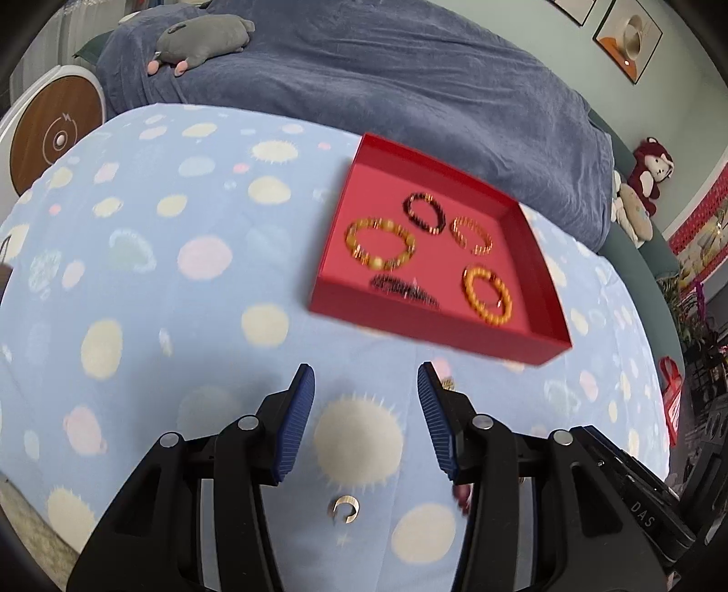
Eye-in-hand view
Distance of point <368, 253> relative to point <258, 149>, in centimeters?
21.1
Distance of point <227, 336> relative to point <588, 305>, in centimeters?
51.6
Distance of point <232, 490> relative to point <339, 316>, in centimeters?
15.6
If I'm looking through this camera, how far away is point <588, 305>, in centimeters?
36.8
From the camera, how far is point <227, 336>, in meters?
0.175
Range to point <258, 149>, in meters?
0.307
